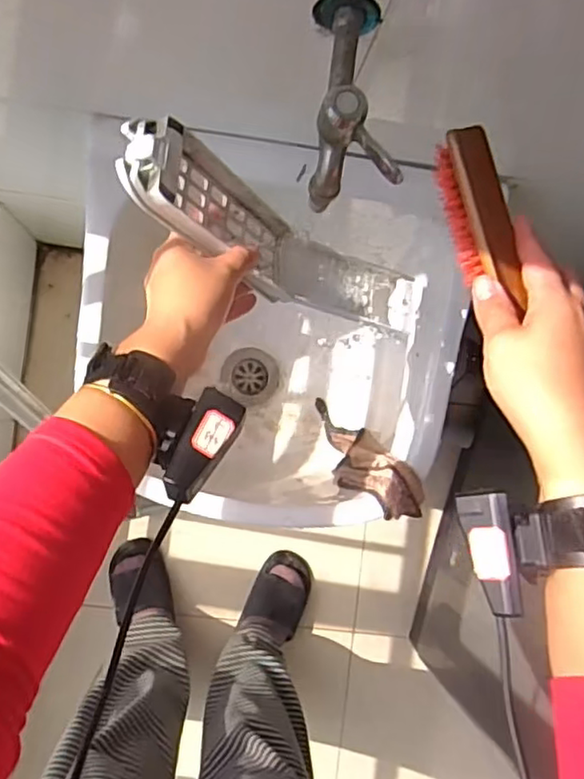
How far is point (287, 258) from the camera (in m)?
0.513
